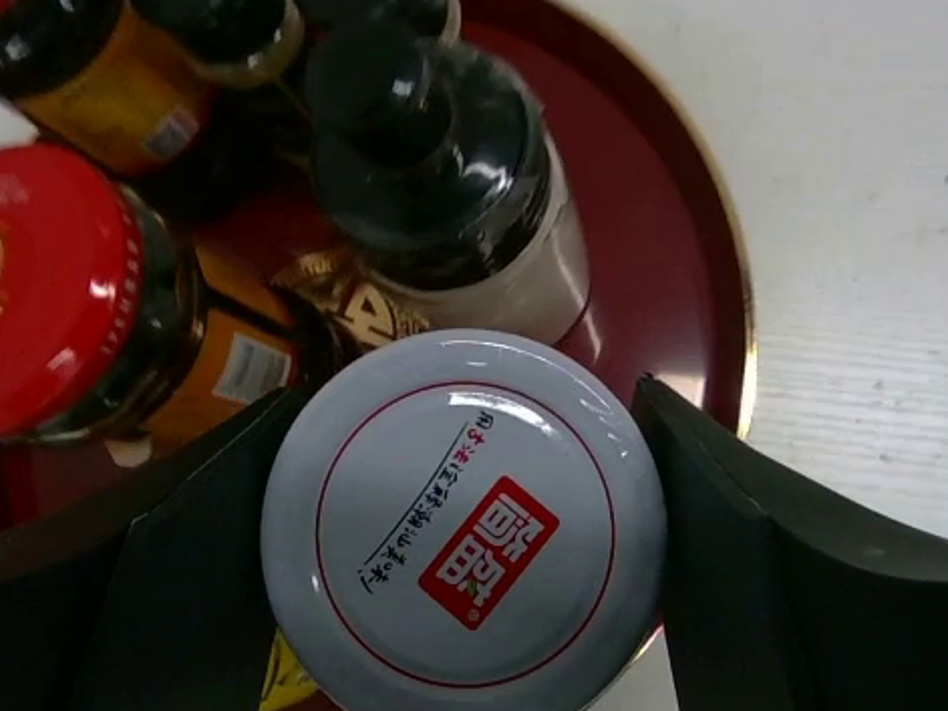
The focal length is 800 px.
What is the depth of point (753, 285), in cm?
24.9
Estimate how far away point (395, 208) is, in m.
0.18
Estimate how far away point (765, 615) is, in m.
0.08
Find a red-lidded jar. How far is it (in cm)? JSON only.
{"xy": [39, 309], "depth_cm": 16.2}
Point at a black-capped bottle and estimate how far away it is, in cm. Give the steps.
Location: (441, 182)
Edge pixels: (332, 221), (555, 151)
Size in the image = sqrt((555 - 332)**2 + (221 - 151)**2) = 234 px
Physical size ~ 5.5 cm
Depth = focal length * physical size / size in the image = 800 * 5.5 / 234 = 18.8 cm
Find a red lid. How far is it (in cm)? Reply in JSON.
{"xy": [3, 293], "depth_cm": 16.4}
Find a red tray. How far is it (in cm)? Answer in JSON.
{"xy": [669, 313], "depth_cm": 27.4}
